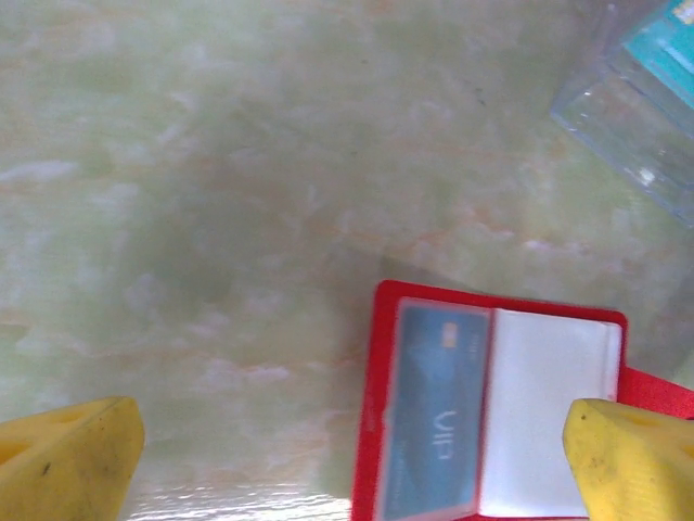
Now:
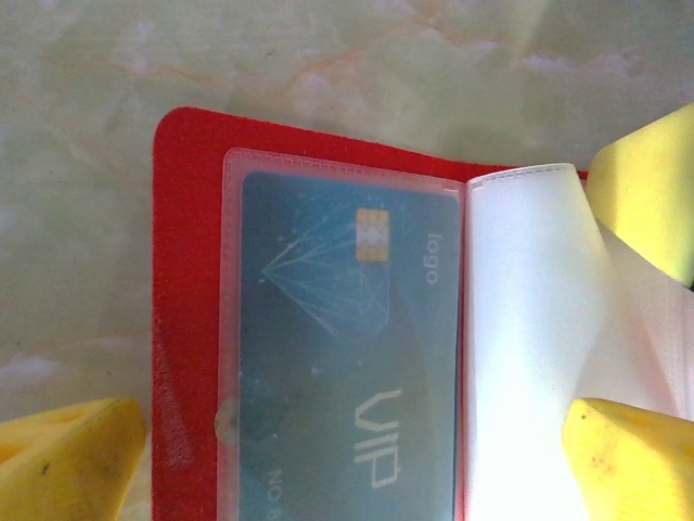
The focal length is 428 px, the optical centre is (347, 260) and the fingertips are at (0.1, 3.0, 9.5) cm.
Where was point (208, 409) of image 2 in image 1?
[382, 408]
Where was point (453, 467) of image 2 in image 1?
[475, 456]
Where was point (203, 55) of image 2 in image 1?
[373, 227]
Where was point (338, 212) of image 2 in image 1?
[438, 324]
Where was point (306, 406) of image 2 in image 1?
[417, 413]
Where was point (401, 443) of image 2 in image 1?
[453, 438]
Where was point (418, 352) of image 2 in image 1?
[462, 392]
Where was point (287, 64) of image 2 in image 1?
[411, 235]
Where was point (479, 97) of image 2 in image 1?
[502, 259]
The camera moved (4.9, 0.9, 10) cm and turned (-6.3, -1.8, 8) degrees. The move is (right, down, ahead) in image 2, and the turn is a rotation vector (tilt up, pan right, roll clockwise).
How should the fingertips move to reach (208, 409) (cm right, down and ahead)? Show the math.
In image 1: (382, 408)
Lens distortion: small
With the camera's turn undone = (382, 408) rotated by (6.3, 1.8, -8) degrees = (411, 351)
Disparity in x = 411 - 208 = 203 px
Pixels from centre = 411 - 347 = 64 px
Depth = (focal length * move right - pixels from centre * move ahead) / disparity = (428 * 4.9 - 64 * 10) / 203 = (2097.2 - 640) / 203 = 1457.2 / 203 = 7.2 cm
Right of the camera = (x - centre x) * depth / focal length = (208 - 347) * 7.2 / 428 = -2.3 cm
Down from the camera = (y - centre y) * depth / focal length = (409 - 260) * 7.2 / 428 = 2.5 cm
Offset = (right, down, depth) - fingertips = (-2.3, 2.5, 7.2) - (0.1, 3.0, 9.5) = (-2.4, -0.5, -2.3) cm
Is that point where the fingertips would close? maybe
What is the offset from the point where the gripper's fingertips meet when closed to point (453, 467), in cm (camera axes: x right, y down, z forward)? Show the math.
In image 1: (475, 456)
Lens distortion: small
With the camera's turn undone = (475, 456) rotated by (6.3, 1.8, -8) degrees = (506, 384)
Disparity in y = 384 - 467 = -83 px
Pixels from centre = 384 - 260 = 124 px
Depth = (focal length * move down - pixels from centre * move ahead) / disparity = (428 * 0.9 - 124 * 10) / (-83) = (385.2 - 1240) / (-83) = -854.8 / (-83) = 10.3 cm
Right of the camera = (x - centre x) * depth / focal length = (453 - 347) * 10.3 / 428 = 2.6 cm
Down from the camera = (y - centre y) * depth / focal length = (467 - 260) * 10.3 / 428 = 5.0 cm
Offset = (right, down, depth) - fingertips = (2.6, 5.0, 10.3) - (0.1, 3.0, 9.5) = (2.5, 2.0, 0.8) cm
Is that point where the fingertips would close? no
